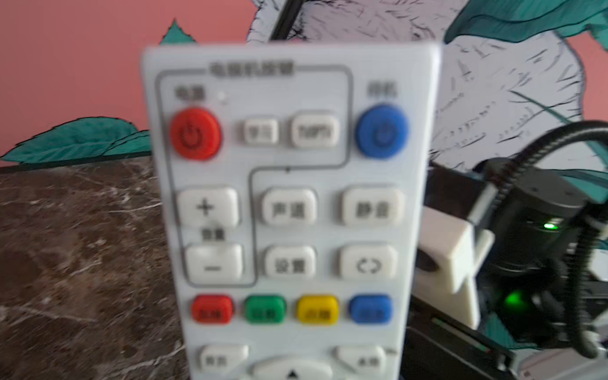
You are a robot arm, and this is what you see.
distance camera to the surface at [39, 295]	35.2 centimeters.
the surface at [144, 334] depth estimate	38.6 centimeters.
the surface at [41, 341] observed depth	32.1 centimeters.
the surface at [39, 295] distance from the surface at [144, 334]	13.2 centimeters.
